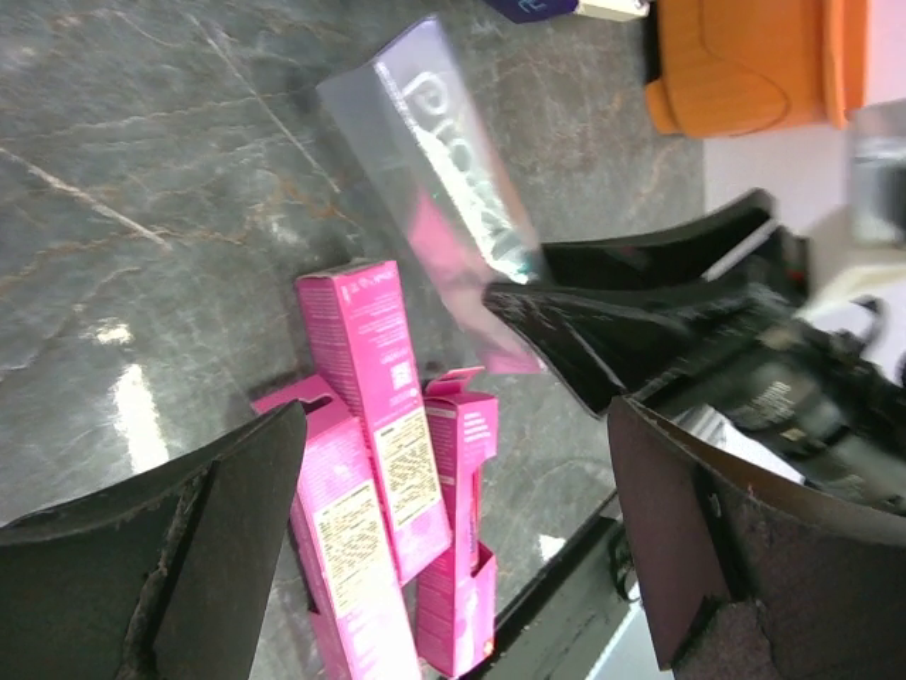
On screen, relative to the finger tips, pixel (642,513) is lower.
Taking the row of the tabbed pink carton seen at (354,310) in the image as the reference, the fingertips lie below it.
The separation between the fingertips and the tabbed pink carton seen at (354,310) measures 4.4 inches.
